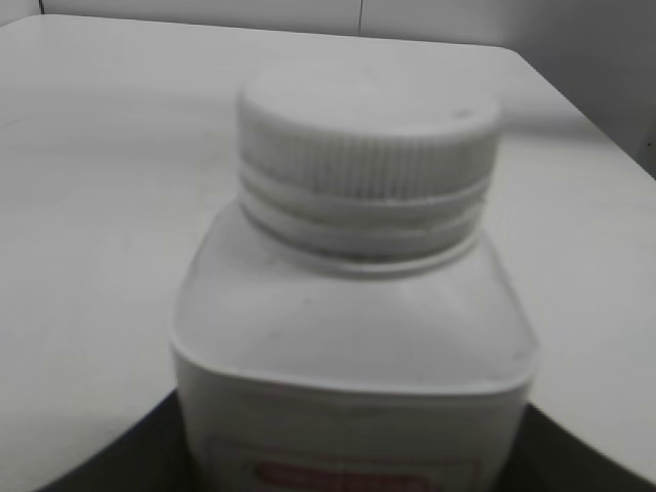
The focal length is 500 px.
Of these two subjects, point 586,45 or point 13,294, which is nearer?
point 13,294

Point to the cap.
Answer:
(369, 142)

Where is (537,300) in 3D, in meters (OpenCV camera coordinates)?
(0.091, 0.031, 0.221)

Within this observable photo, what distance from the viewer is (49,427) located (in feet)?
0.50

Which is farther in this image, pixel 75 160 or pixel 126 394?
pixel 75 160

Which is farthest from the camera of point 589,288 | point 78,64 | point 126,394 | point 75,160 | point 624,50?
point 624,50

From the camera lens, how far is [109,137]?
0.32 metres

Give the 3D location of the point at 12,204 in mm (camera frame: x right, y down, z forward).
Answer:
(-157, -12, 253)

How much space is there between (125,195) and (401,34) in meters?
0.46

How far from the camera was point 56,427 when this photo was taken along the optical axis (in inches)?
5.97

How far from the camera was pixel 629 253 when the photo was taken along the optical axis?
0.848 ft

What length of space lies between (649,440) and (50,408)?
0.626 ft

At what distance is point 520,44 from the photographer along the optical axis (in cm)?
61.5

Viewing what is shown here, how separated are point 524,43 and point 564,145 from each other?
0.30 meters

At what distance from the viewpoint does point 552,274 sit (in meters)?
0.24

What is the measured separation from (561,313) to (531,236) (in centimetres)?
6.0

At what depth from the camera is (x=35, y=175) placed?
10.92 inches

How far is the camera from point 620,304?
22.3 cm
